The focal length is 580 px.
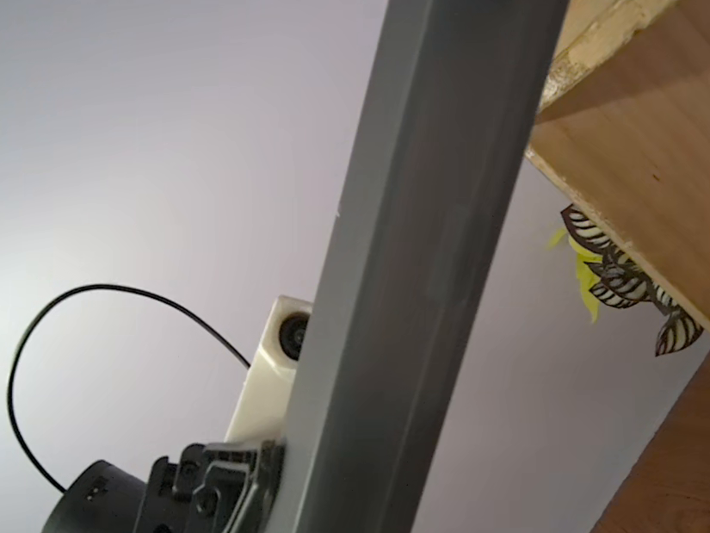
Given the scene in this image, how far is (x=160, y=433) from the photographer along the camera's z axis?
2.265 feet

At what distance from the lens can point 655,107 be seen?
0.354 meters

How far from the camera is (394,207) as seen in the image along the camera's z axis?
0.116 m

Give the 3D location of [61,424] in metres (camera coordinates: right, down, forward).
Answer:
(-0.343, 0.176, 0.680)

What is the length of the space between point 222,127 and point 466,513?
55.2 cm

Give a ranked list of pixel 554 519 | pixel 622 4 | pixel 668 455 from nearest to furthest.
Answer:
pixel 622 4, pixel 668 455, pixel 554 519

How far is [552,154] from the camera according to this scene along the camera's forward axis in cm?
34.5

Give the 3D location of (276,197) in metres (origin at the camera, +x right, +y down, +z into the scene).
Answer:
(-0.092, -0.074, 0.719)

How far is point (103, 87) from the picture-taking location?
27.82 inches

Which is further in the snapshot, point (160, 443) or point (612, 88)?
point (160, 443)

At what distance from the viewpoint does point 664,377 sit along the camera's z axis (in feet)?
2.448

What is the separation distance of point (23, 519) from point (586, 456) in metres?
0.706

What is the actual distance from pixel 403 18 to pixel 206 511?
18.4 centimetres

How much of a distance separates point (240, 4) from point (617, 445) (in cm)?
70.8

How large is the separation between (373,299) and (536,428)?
27.33 inches

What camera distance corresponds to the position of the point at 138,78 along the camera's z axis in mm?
711

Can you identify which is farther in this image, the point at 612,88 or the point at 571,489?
the point at 571,489

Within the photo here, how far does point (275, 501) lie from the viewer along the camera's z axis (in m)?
0.167

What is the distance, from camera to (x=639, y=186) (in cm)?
35.0

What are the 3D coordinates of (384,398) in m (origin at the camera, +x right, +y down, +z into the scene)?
(0.007, 0.026, 0.119)

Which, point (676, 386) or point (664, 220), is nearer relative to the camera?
point (664, 220)

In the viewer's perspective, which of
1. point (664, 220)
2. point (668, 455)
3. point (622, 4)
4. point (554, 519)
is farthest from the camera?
point (554, 519)

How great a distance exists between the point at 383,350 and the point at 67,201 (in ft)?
2.210
